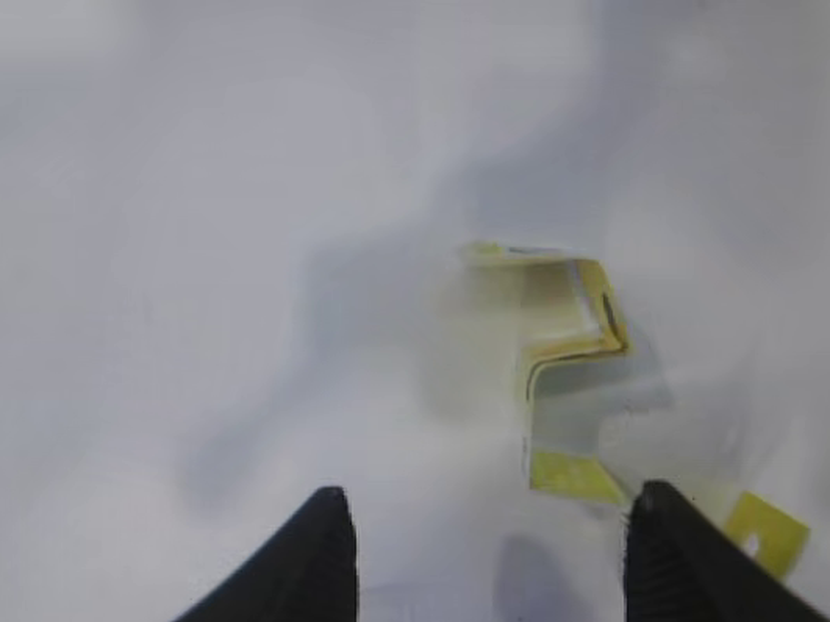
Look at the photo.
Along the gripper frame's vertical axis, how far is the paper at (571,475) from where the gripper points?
You'd move 35 millimeters down.
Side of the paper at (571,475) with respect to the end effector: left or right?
Right.
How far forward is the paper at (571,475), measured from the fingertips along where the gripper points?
Around 60 millimeters to go.
